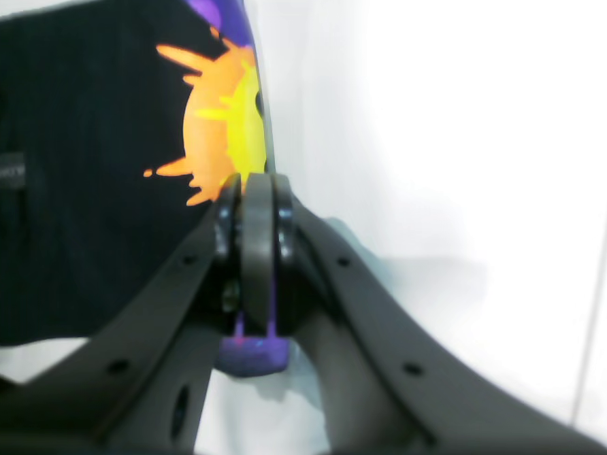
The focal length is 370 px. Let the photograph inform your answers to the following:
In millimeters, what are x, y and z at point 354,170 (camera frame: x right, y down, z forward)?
(24, -27, 183)

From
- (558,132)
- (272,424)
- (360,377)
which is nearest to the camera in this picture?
(360,377)

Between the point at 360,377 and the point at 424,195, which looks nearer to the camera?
the point at 360,377

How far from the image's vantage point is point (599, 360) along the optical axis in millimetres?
161

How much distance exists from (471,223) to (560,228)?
3.1 centimetres

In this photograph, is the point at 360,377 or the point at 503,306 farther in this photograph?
the point at 503,306

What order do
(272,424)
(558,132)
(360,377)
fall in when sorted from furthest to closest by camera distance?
(272,424)
(558,132)
(360,377)

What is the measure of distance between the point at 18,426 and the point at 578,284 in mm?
186

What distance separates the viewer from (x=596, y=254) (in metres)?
0.156

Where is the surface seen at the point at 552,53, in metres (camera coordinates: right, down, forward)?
(0.093, -0.066, 0.152)

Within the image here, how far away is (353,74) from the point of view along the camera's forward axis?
178 mm

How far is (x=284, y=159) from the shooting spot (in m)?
0.194

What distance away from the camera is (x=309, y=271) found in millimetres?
85

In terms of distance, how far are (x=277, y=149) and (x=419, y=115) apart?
0.069 m

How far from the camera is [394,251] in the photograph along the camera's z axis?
0.182m

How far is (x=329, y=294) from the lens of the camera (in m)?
0.078

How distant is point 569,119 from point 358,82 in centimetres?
8.3

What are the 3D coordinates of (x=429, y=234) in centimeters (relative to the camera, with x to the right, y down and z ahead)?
(5.6, 0.3, 17.6)

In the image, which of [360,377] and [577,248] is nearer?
[360,377]

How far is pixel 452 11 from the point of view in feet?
0.529

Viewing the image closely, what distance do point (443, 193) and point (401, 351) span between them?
0.123 meters

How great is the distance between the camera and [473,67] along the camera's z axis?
16.1 centimetres

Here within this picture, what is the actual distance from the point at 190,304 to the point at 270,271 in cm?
2.4
